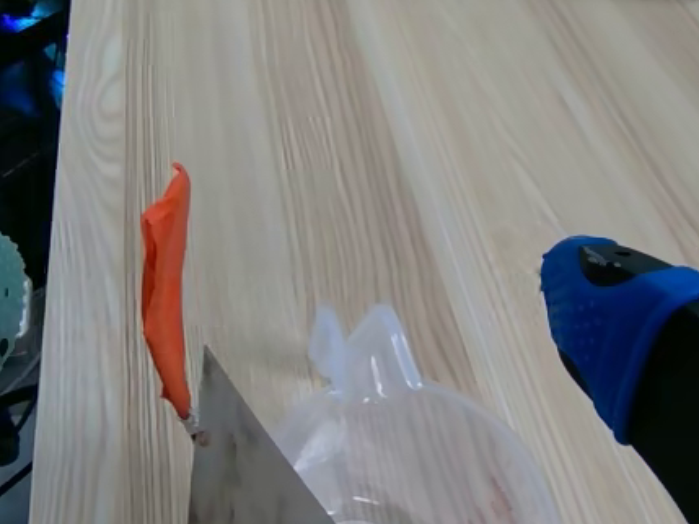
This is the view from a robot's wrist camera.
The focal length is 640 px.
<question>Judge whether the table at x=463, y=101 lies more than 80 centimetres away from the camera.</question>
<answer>no</answer>
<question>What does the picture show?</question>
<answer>A light wooden tabletop with a crumpled orange item, a clear plastic container and parts of a gripper, one with a blue tip.</answer>
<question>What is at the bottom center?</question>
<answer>A clear plastic bowl-like container</answer>
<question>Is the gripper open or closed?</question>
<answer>The gripper looks open.</answer>
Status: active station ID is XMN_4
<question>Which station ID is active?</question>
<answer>XMN_4</answer>
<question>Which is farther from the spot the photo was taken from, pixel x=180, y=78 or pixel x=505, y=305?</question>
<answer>pixel x=180, y=78</answer>
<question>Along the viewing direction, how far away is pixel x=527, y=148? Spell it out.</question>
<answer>forty-two centimetres</answer>
